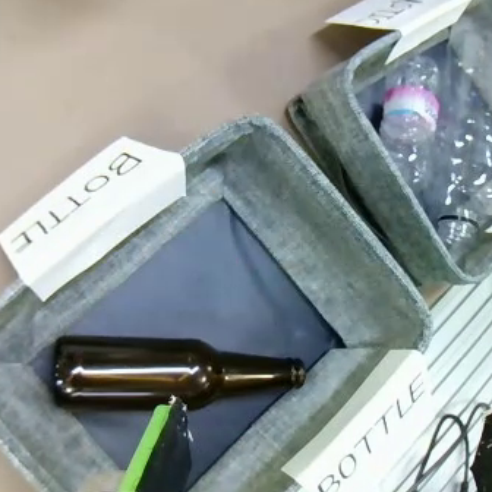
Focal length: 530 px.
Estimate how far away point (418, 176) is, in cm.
47.7
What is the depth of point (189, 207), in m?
0.42
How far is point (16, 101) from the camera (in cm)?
37.9
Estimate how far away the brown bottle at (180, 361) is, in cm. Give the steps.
Actual span ≈ 4.3 cm
Opposite edges: (180, 340), (180, 399)
Span in pixels = 399 − 340 = 59 px
Depth = focal length × actual span ÷ span in pixels = 530 × 4.3 ÷ 59 = 38.6 cm
